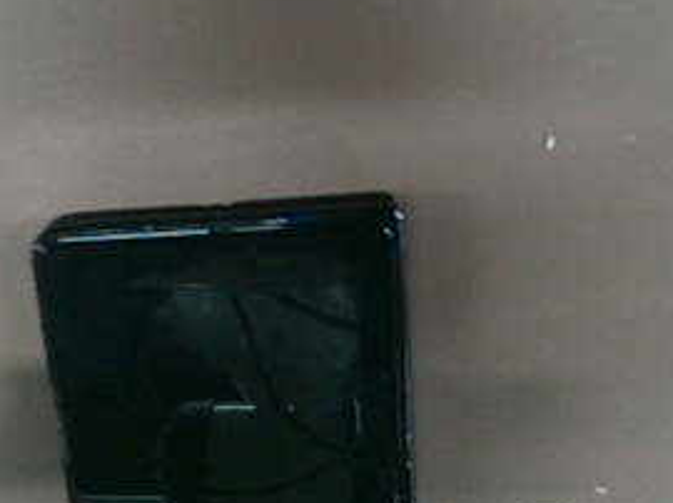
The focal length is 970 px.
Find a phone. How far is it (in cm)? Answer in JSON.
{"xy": [228, 339], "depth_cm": 18.4}
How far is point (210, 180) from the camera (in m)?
0.188
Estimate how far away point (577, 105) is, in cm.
18.5
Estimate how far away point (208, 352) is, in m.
0.185
